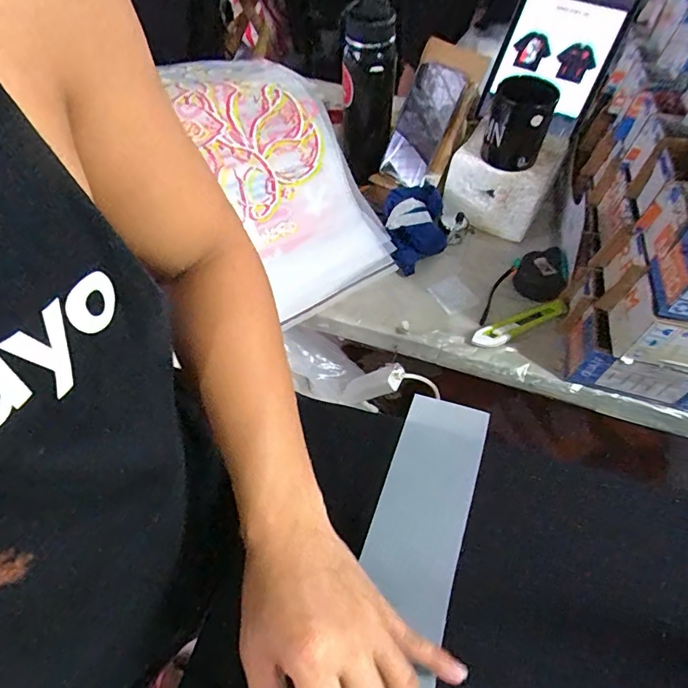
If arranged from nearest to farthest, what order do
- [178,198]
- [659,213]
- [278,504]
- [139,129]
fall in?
1. [139,129]
2. [178,198]
3. [278,504]
4. [659,213]

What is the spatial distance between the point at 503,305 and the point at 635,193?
0.683 feet

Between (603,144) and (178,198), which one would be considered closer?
(178,198)

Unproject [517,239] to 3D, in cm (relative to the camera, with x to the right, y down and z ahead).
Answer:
(28.0, -16.9, 75.6)

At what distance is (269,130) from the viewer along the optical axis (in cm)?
66.2

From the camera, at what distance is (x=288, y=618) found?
0.27 metres

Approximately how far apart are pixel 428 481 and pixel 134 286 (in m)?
0.31

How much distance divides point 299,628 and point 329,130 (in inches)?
26.36

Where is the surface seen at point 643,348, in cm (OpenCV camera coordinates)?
(31.8, 0.5, 49.8)

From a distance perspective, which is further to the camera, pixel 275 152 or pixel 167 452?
pixel 275 152

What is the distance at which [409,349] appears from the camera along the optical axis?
2.163 ft

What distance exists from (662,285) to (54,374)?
0.53 meters

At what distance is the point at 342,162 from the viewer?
2.411 ft

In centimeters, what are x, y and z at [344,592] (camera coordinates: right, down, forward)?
(0.0, 15.0, 28.3)

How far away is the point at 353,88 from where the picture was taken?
711 mm

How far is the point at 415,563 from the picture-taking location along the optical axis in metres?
0.40

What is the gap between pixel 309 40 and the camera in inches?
97.60

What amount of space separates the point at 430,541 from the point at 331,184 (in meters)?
0.53

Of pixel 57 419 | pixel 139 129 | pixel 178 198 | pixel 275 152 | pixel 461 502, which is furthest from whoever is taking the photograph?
pixel 275 152

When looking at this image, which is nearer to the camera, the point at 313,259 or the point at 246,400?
the point at 246,400

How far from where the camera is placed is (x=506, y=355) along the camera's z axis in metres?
0.63

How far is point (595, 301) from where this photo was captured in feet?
1.86

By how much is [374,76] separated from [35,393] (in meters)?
0.69
